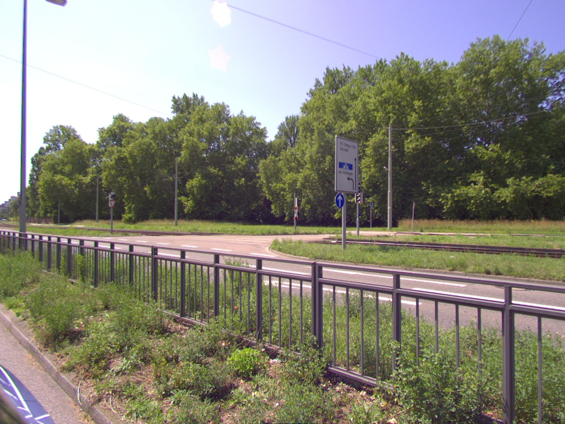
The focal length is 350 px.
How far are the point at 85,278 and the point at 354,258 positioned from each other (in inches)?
329

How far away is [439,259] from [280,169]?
44.0 meters

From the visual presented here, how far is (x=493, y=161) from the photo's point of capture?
38129 millimetres

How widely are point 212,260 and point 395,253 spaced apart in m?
6.63

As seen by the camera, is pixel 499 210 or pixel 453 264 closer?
pixel 453 264

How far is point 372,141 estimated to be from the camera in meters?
41.4

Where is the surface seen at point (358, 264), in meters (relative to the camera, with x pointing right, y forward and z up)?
(2.59, 12.00, -1.76)

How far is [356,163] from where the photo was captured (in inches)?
560

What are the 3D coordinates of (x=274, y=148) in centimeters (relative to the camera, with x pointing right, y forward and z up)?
(-156, 7442, 1298)

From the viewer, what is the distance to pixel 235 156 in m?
70.2

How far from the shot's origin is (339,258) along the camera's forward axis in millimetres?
12761

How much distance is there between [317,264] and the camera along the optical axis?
41.3ft

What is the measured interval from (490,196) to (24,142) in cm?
3873

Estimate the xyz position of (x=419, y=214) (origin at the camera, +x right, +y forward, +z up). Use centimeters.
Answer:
(1594, 4046, -29)

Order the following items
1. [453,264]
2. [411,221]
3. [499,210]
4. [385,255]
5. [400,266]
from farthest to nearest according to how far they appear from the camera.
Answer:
1. [499,210]
2. [411,221]
3. [385,255]
4. [400,266]
5. [453,264]

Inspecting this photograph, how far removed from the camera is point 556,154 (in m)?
38.8

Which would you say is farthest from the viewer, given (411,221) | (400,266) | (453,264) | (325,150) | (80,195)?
(80,195)

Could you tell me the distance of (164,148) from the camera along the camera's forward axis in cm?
7623

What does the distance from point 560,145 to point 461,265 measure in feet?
128

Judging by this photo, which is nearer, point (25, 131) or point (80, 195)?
point (25, 131)

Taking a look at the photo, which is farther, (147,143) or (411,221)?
(147,143)

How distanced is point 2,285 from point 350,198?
40.4 meters

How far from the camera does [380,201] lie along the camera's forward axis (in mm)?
42276
